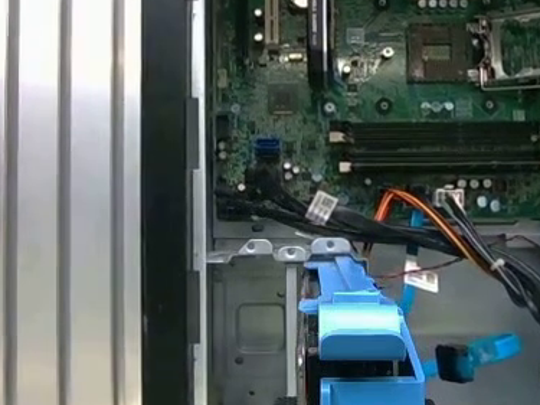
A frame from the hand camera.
Query: By what amount is the point at x=337, y=163 deeper than the point at x=411, y=293 (m)?
Result: roughly 0.053 m
Query: Figure out the depth difference between the point at x=242, y=98 and the closer point at x=396, y=391
Give it in m.
Result: roughly 0.297 m
Query: how far away is the point at x=403, y=42 from the camera in this shot
Give it in m.
Result: roughly 0.401 m
Query: Tell which is farther away: the point at x=496, y=29 or the point at x=169, y=92.
Result: the point at x=496, y=29
Query: Give an estimate of the distance between the point at x=337, y=163 and the point at x=411, y=293. Give it in m.
Result: roughly 0.105 m
Query: Between the point at x=396, y=391 and the point at x=242, y=98, how far is it (m)?
Result: roughly 0.319 m
